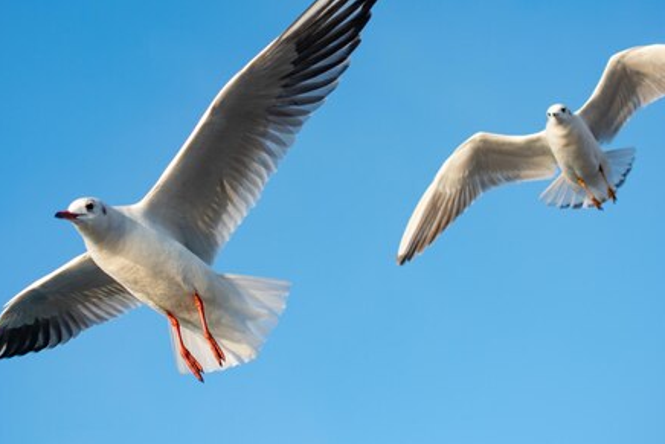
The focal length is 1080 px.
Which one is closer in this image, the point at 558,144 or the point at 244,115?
the point at 244,115

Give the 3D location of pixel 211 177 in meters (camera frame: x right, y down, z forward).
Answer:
(-0.73, -0.26, 6.45)

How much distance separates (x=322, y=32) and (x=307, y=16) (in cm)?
13

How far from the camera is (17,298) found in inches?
287

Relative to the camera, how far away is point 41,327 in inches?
297

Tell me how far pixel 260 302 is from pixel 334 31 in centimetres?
167

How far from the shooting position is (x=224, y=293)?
6.32 metres

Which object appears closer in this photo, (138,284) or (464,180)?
(138,284)

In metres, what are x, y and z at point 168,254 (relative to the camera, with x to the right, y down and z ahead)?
(-0.93, 0.18, 6.13)

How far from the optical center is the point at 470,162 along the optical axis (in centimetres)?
1011

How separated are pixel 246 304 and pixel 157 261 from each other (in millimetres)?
608

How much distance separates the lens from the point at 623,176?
9.96 m

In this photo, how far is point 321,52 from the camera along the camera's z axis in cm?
600

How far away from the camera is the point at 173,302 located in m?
6.36

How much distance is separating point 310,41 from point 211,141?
834 mm

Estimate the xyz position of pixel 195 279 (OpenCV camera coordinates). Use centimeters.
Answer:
(-78, 33, 621)

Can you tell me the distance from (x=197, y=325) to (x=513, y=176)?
15.1ft

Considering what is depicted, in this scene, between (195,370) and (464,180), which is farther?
(464,180)

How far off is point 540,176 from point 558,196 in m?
0.27

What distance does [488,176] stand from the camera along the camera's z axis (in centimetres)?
1026

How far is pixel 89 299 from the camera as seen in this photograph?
7496 mm
